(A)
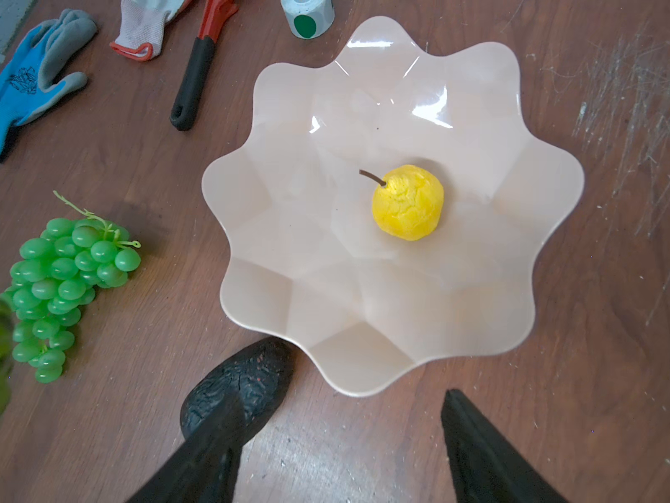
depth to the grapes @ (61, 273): 0.25 m
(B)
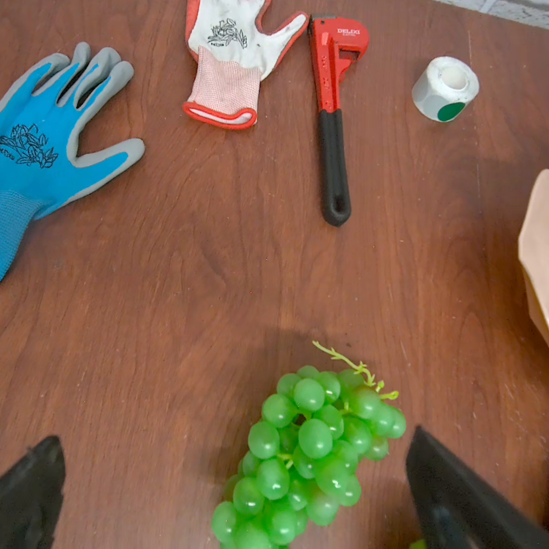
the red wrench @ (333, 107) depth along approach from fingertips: 0.30 m
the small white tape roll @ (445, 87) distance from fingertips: 0.37 m
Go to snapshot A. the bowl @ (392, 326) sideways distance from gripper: right by 0.04 m
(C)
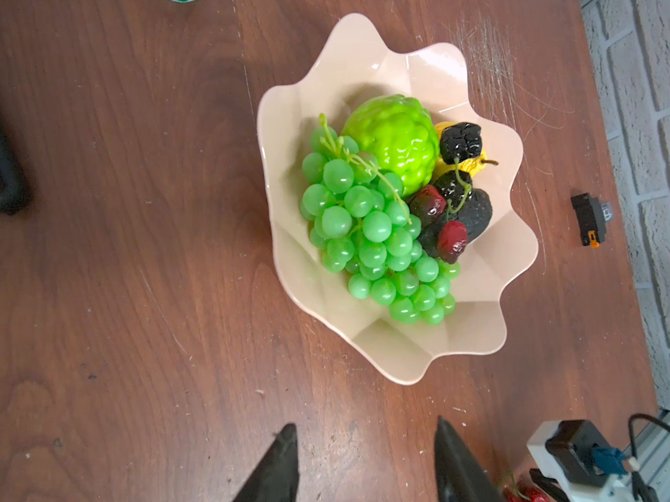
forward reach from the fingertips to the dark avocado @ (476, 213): 0.19 m
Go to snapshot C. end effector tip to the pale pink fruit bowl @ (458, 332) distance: 0.18 m
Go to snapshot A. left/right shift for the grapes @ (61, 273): left by 0.25 m
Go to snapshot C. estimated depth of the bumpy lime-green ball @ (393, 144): 0.20 m
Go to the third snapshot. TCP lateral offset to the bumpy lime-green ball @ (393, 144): right by 0.02 m
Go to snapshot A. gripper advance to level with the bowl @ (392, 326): 0.09 m
